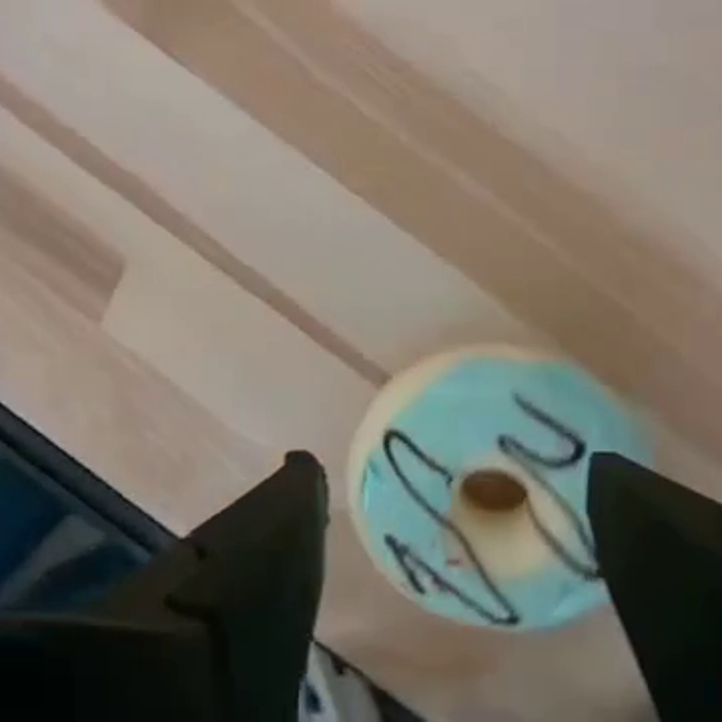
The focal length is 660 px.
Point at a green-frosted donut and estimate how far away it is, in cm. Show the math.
Pixel: (486, 492)
Endpoints: (450, 619), (531, 354)
Apparent span = √((531 − 450)² + (619 − 354)²) = 277 px
Real span ≈ 7.6 cm
Distance = focal length × real span / apparent span = 660 × 7.6 / 277 = 18.1 cm
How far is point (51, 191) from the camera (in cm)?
20.0
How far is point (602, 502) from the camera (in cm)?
9.9
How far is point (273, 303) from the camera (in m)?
0.193
